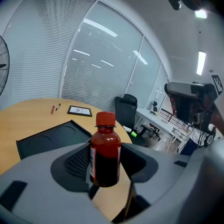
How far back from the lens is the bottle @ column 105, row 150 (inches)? Around 2.9 in.
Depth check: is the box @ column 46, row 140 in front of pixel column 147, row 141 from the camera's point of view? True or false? True.
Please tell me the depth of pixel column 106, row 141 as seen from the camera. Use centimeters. Around 7.5 cm.
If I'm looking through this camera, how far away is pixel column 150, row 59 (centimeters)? Around 121.9 cm.
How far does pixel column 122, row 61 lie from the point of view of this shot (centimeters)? Around 91.7 cm.
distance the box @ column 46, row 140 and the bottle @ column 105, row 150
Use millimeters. Around 216 mm.
